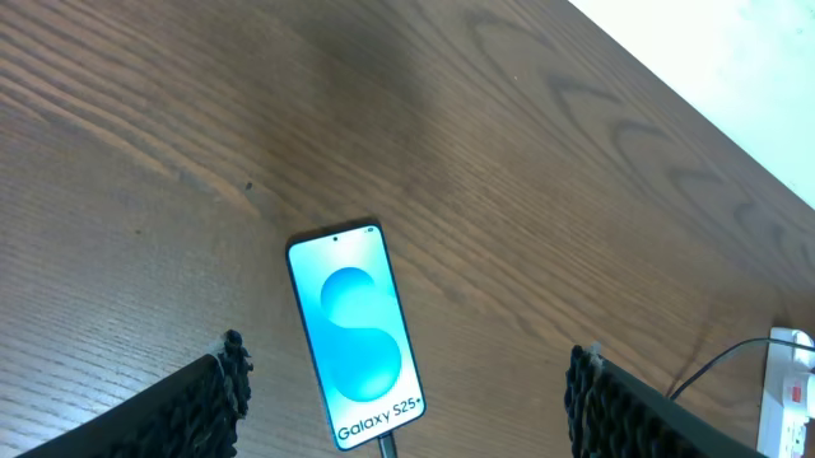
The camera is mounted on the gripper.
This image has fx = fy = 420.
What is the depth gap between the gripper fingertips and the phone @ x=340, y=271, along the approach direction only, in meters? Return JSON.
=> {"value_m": 0.189}
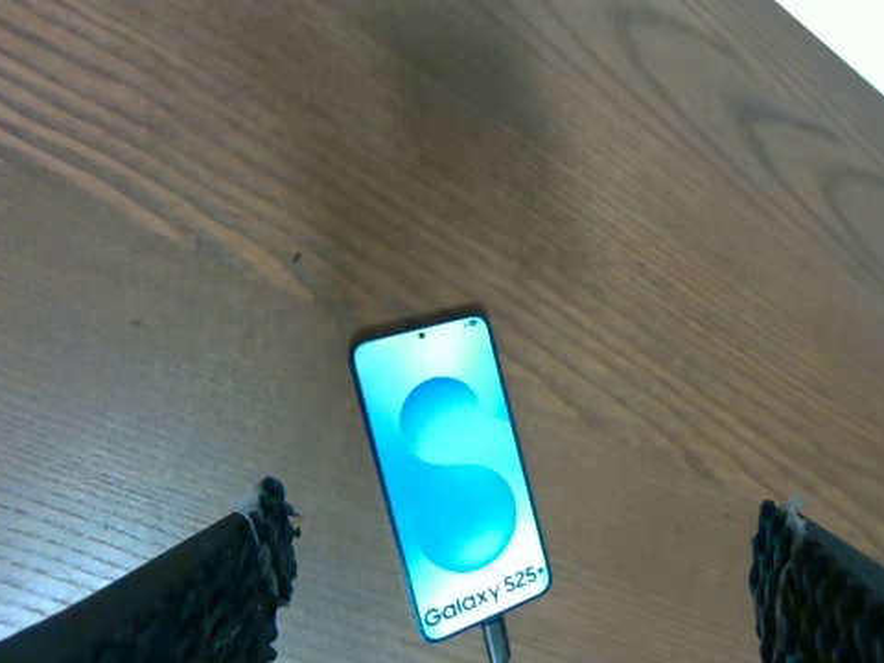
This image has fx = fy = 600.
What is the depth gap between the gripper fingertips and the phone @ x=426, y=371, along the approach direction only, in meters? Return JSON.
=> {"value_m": 0.193}
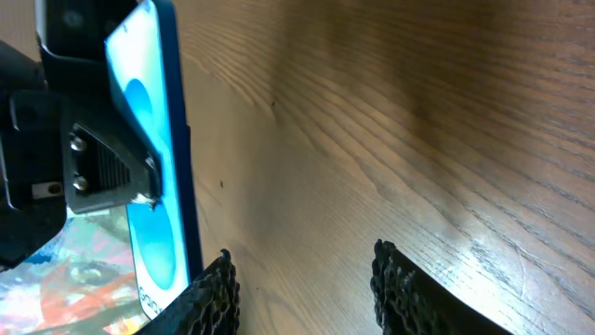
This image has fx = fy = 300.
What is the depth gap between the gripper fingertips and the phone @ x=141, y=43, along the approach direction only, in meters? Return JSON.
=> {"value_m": 0.058}
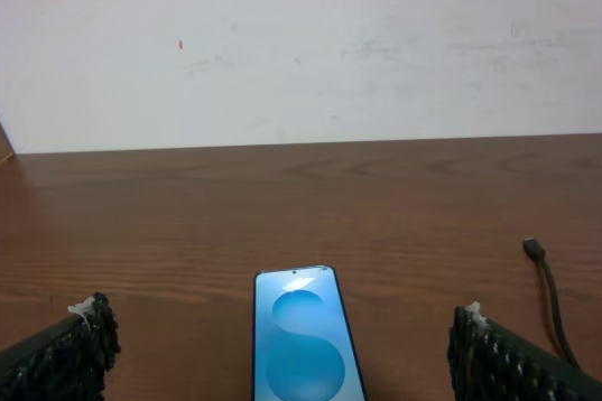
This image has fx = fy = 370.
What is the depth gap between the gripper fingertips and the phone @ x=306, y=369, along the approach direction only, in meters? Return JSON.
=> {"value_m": 0.101}
